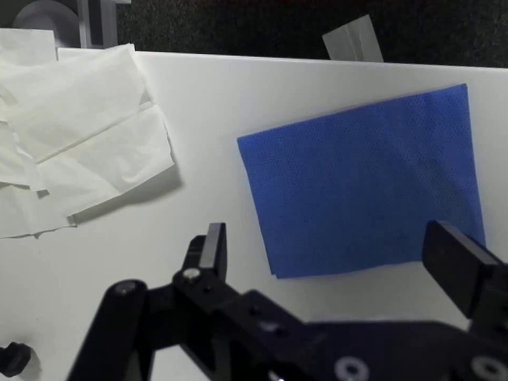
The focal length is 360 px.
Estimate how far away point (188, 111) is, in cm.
43.7
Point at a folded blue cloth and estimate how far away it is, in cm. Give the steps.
Position in the image: (357, 179)
Opposite edges: (256, 211), (474, 165)
Span in the image = √((474 - 256)² + (211 - 165)²) = 223 px
True span ≈ 24.5 cm
Depth = focal length × true span / span in the image = 360 × 24.5 / 223 = 39.6 cm
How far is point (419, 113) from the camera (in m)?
0.383
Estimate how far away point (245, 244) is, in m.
0.474
